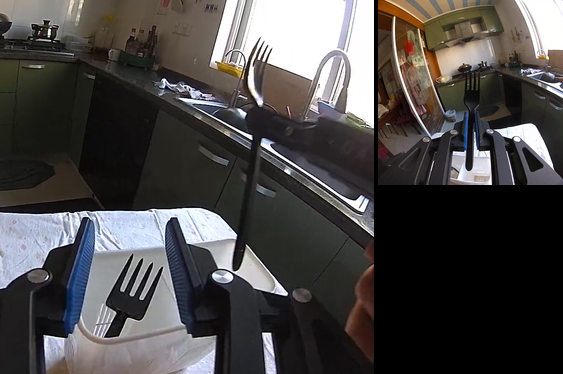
Input: Along the viewing direction, how far away is the white holder located at (127, 355)? Reply in plain English.
Output: Its depth is about 14 cm.
Input: Tell me the distance from the viewpoint to the stove located at (13, 43). Reply in plain English.
Output: I'd say 133 cm.
Input: Find the difference in distance from the camera, the point at (165, 4) versus the point at (282, 69). Reply in plain English.
Output: About 39 cm.
Input: Compare the depth of the point at (111, 112) and the sink located at (232, 115). Which is farther? Reply in plain English.
Output: The more distant is the point at (111, 112).
Input: How much distance separates the camera from the point at (31, 72)? Reply in plain English.
Output: 130 cm or so.
Input: So how far away from us is the point at (164, 188) in this picture? Reply in plain English.
Output: The depth is 104 cm.
Input: What is the depth value of the point at (38, 124)? Reply in plain English.
Output: That's 152 cm.
Input: Could you work out the distance between the sink located at (232, 115) and the white holder located at (127, 355)? Reply in plain English.
Output: That's roughly 99 cm.
